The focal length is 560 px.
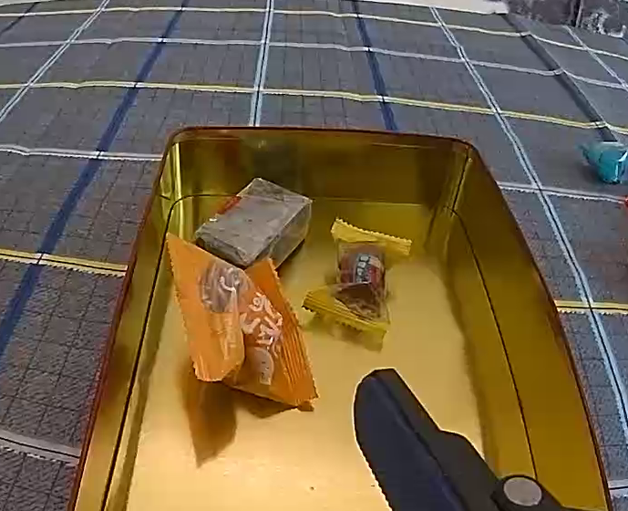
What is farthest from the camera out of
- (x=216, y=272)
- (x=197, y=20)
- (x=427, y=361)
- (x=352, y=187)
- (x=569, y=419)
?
(x=197, y=20)

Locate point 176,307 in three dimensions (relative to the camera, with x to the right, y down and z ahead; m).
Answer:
(-0.067, 0.026, 0.268)

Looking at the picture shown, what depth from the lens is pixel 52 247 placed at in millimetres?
288

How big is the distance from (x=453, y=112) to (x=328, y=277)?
231 millimetres

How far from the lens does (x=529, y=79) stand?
528 millimetres

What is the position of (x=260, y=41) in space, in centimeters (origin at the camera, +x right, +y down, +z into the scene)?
(-4.7, -21.4, 53.6)

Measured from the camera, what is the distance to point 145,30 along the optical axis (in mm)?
544

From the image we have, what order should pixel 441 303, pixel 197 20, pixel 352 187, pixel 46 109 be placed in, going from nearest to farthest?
pixel 441 303, pixel 352 187, pixel 46 109, pixel 197 20

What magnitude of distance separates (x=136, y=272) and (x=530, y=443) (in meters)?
0.19

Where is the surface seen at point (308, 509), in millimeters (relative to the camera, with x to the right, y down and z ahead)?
(3, 97, 202)

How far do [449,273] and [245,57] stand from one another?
0.31 metres

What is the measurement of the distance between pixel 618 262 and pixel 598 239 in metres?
0.02

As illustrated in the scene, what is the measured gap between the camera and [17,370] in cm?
22.7

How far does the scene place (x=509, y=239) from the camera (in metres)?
0.27

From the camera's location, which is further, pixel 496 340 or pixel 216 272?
pixel 496 340

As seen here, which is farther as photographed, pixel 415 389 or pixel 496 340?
pixel 496 340

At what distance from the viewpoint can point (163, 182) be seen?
27.5 centimetres

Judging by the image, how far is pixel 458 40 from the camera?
1.929 ft

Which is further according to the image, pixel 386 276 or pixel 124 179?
pixel 124 179

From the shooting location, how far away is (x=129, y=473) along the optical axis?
0.656 ft

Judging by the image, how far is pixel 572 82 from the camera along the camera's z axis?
52.9 cm

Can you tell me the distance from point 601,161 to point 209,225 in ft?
1.00

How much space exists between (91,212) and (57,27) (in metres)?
0.37
